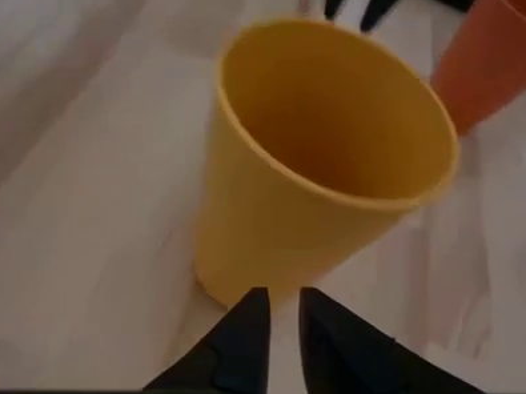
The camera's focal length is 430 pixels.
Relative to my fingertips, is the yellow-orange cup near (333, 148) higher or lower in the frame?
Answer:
Higher
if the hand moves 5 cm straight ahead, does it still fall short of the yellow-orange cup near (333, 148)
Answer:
Yep
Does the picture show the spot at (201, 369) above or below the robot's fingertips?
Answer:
Below
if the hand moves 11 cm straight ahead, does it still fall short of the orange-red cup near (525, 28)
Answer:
Yep
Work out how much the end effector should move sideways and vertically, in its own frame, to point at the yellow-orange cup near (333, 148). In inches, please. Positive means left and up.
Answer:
[-1.0, 1.1]
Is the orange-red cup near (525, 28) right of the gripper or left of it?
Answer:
right
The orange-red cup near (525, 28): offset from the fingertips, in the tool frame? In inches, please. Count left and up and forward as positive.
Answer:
[-6.7, 3.5, 8.6]
